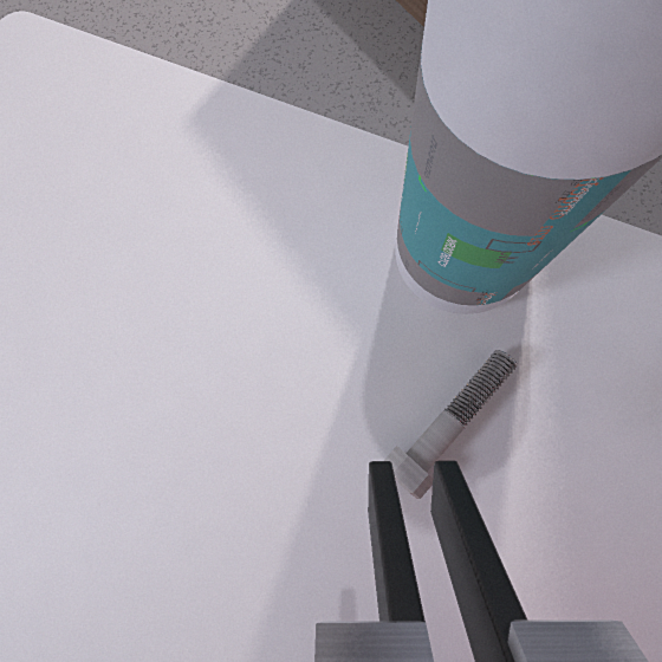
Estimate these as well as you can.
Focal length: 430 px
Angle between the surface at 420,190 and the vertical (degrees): 0 degrees
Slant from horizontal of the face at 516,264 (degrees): 90 degrees
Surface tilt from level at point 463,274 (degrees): 90 degrees
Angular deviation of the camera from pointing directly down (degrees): 14 degrees
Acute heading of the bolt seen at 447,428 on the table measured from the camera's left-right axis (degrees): 47 degrees
